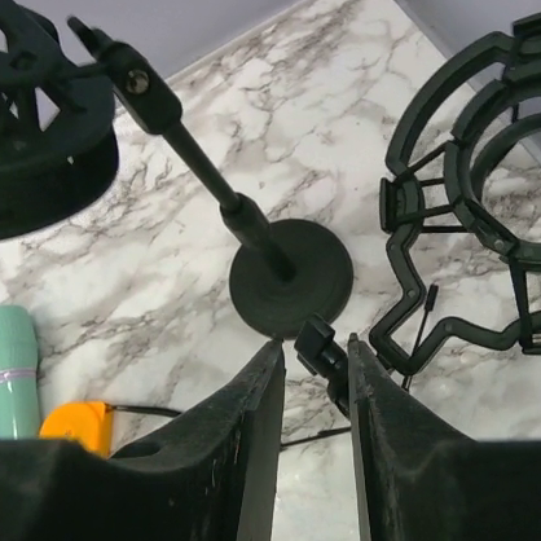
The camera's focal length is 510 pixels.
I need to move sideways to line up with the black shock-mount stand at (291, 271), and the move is 3.1 centimetres left.
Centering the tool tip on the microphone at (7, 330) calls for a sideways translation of 28.0 centimetres left.
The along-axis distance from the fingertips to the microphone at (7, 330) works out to 17.4 centimetres.
